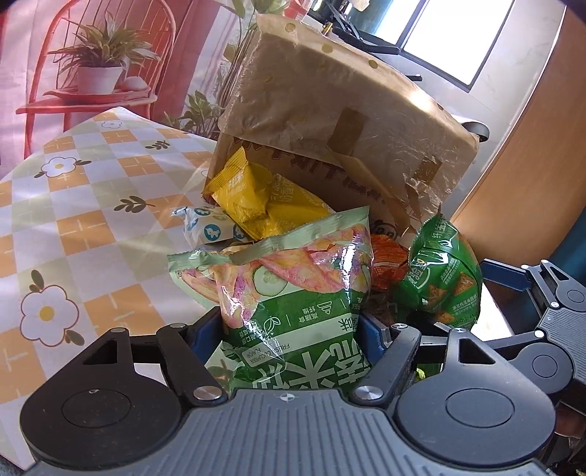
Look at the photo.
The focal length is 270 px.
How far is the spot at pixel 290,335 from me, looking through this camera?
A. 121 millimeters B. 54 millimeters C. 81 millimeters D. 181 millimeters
A
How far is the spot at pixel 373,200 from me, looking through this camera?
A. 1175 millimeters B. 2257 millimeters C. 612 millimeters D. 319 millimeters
D
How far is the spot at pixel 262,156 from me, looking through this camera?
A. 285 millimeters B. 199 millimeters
A
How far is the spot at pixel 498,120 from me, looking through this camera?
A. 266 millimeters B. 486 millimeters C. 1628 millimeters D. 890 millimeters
D
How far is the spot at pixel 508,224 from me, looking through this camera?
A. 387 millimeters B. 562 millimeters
B
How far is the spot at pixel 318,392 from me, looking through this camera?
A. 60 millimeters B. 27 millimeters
A
